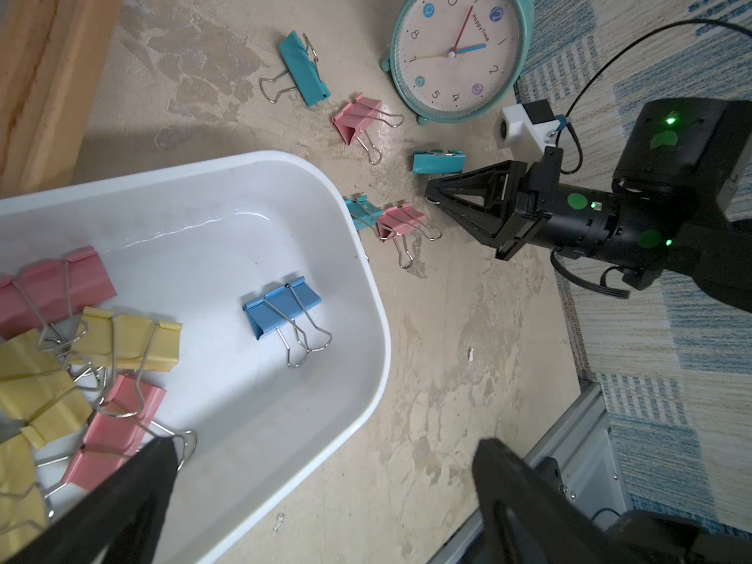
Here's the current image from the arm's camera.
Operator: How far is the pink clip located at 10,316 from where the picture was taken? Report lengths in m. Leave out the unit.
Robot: 0.150
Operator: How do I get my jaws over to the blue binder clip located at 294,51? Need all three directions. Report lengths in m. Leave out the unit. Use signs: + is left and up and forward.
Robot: [0.028, 0.123, 0.247]
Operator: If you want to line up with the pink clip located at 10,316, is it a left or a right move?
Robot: left
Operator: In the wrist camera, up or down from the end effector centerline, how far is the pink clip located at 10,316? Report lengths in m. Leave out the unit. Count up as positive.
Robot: 0.003
